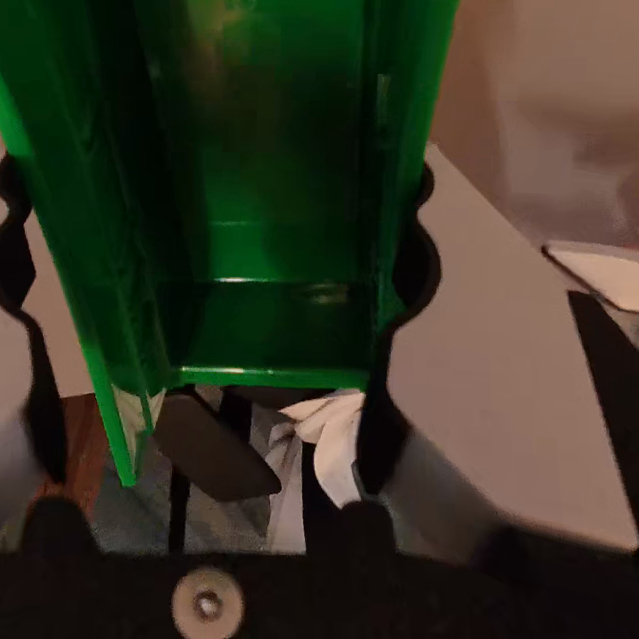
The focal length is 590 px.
the surface at (375, 318) depth estimate = 18.8 centimeters.
depth of the surface at (431, 278) = 9.9 centimeters.
lens-to-surface at (274, 96) distance = 18.9 centimeters.
